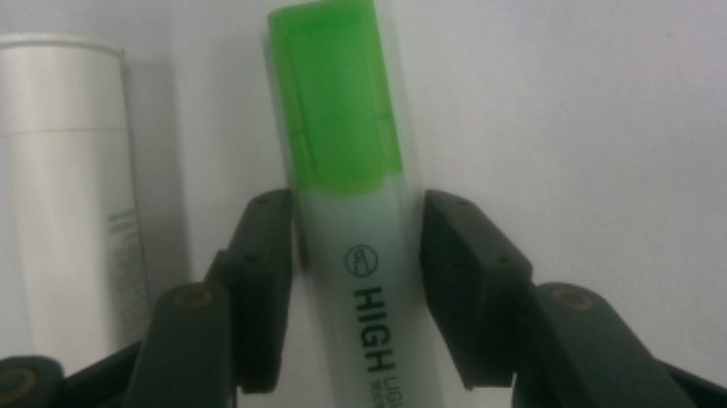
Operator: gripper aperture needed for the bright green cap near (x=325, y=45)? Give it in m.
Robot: 0.023 m
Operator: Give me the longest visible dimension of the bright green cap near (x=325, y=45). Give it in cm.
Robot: 4.1 cm
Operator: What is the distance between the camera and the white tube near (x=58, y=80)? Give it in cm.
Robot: 8.6 cm
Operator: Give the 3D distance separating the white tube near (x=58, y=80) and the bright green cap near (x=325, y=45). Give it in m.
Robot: 0.054 m
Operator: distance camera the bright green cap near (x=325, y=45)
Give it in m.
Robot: 0.096 m
